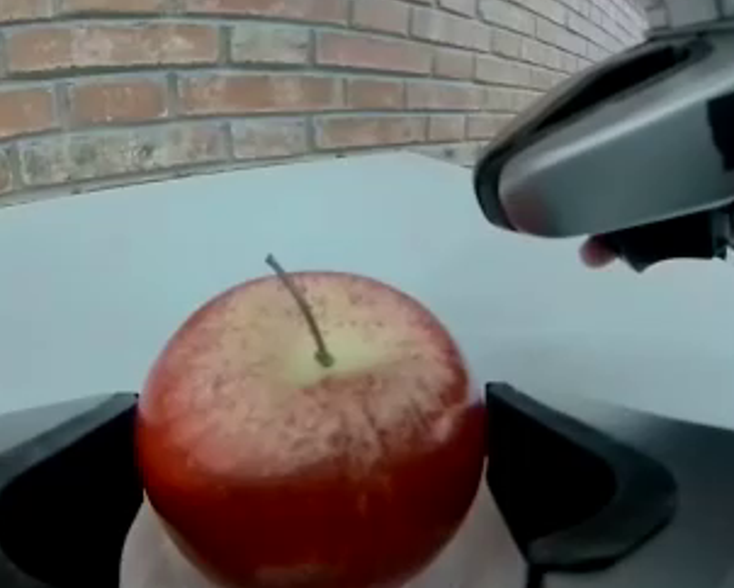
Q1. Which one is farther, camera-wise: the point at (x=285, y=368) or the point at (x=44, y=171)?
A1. That's the point at (x=44, y=171).

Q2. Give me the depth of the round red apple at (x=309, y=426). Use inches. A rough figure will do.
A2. Maybe 3 inches.

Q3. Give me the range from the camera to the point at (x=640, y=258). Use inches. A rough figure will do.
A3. Roughly 5 inches from the viewpoint.

